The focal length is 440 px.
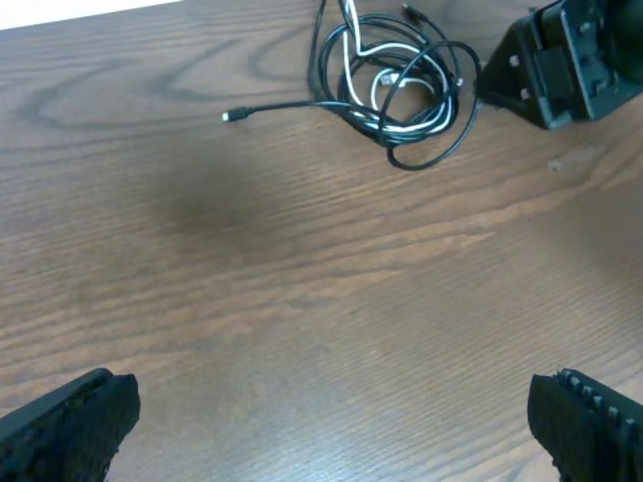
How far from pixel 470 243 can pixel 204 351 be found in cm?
25.5

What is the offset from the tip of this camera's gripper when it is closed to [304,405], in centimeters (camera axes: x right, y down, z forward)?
(-1.5, 9.3, 24.0)

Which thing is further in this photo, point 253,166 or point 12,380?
point 253,166

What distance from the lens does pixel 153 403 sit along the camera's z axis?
1.054 ft

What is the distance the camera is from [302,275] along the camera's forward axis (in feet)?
1.220

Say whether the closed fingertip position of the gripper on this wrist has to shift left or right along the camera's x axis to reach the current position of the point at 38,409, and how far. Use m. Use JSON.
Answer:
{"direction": "left", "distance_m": 0.049}

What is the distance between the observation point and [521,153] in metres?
0.453

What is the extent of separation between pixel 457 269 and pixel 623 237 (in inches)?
7.58

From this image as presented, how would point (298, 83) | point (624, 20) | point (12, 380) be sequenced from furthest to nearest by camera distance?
1. point (298, 83)
2. point (12, 380)
3. point (624, 20)

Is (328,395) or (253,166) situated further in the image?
(253,166)

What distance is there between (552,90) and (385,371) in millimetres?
236

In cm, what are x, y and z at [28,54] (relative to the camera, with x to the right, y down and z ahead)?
(-27.2, -17.4, 41.1)

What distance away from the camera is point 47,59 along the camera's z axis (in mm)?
412

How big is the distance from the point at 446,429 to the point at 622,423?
30.4cm

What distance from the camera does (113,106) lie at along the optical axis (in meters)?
0.404

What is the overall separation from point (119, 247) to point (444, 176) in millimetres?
302

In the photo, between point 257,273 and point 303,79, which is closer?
point 257,273

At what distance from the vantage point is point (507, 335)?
378 millimetres

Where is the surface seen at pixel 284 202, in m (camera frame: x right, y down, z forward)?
(-0.033, -0.034, 0.394)

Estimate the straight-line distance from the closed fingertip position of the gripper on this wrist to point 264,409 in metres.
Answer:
0.257

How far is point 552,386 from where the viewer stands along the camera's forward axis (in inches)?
3.34

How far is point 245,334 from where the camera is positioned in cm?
34.8

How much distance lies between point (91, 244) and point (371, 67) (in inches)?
12.74

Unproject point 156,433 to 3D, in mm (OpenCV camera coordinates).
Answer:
(-118, 138, 315)

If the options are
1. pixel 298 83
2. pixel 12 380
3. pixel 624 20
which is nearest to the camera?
pixel 624 20

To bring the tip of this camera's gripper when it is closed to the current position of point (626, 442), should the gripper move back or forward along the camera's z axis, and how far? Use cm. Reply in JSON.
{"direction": "back", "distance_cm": 3.0}

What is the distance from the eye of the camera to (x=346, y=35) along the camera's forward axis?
46.9cm
